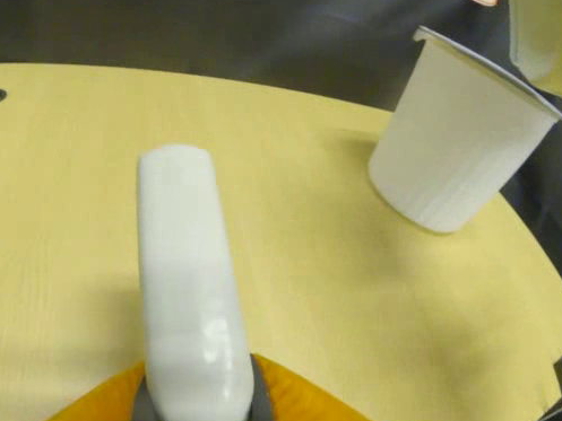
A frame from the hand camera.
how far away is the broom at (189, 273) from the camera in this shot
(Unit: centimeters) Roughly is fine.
around 12 cm
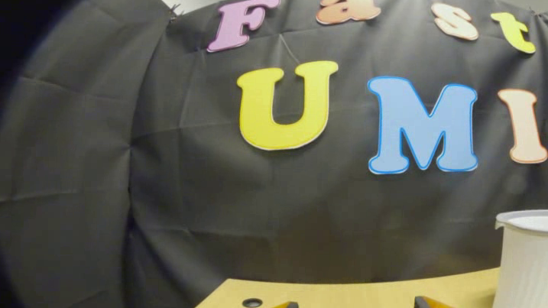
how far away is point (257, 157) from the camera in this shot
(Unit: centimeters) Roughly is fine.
around 66 cm
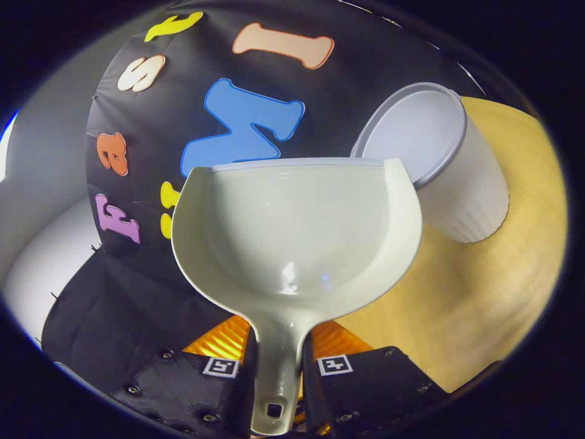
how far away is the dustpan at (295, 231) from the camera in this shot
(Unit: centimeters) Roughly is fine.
around 17 cm
